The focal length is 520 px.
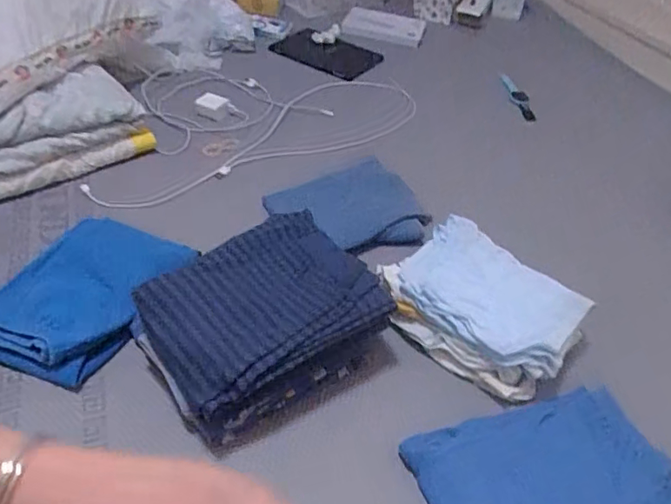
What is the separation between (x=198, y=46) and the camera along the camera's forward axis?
4.369ft

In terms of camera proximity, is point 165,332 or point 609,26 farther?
point 609,26

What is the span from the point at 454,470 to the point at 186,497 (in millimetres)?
345

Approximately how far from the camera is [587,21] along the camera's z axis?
1149 millimetres

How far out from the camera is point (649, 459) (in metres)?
0.585

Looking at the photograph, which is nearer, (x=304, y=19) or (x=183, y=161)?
(x=183, y=161)

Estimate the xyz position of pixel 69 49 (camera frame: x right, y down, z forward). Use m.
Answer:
(-0.462, -0.350, 0.908)

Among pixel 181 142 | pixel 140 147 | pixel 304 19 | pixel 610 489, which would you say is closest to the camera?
pixel 610 489

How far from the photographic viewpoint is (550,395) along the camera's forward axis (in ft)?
2.141

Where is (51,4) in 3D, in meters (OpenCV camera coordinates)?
(-0.493, -0.430, 0.910)

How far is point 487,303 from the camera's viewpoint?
0.713m

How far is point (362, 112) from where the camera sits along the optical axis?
3.726 ft

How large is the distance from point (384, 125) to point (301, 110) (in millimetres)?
184

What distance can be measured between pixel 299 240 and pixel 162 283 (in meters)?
0.177

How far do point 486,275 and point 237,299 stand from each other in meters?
0.356

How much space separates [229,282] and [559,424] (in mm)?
423

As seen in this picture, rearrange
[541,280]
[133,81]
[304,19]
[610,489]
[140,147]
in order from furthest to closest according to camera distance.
1. [304,19]
2. [133,81]
3. [140,147]
4. [541,280]
5. [610,489]

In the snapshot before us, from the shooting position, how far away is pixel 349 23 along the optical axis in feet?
4.598

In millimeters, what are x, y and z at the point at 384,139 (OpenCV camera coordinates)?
(106, -243, 1129)

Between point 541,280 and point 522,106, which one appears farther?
point 522,106

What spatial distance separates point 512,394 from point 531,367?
46mm

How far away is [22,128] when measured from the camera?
81.0 cm

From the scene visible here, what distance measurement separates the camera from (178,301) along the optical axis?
0.603m
